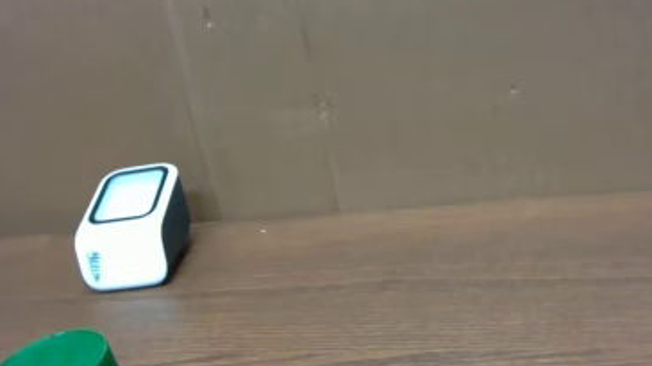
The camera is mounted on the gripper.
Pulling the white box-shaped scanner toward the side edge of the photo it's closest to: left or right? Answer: left
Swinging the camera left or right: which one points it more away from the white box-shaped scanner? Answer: right
